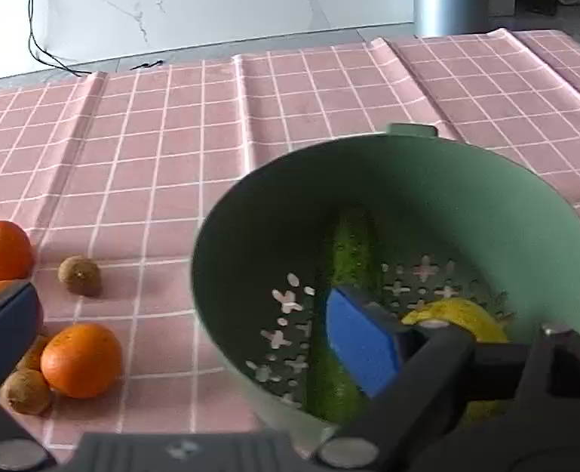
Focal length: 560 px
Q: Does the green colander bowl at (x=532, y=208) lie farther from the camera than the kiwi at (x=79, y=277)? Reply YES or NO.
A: NO
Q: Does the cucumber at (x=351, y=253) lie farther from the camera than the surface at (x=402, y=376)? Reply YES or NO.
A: YES
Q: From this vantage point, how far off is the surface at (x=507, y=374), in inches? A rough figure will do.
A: 4 inches
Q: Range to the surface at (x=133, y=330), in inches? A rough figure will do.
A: 13 inches
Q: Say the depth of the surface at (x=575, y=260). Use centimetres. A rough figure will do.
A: 26 centimetres
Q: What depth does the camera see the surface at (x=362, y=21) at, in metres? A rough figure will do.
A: 1.77 metres
